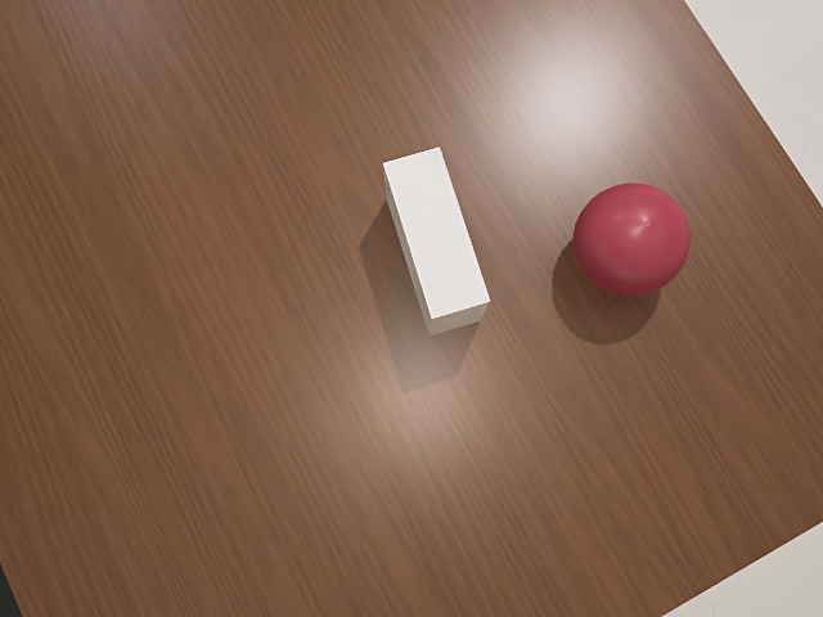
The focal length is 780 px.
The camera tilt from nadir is 11°.
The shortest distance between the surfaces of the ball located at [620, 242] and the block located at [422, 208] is 5.0 centimeters.
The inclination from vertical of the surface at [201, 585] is 90°.
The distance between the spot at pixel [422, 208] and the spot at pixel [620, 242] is 9.0 centimeters.
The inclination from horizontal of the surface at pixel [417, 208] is 0°.
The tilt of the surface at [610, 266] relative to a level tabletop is 56°.
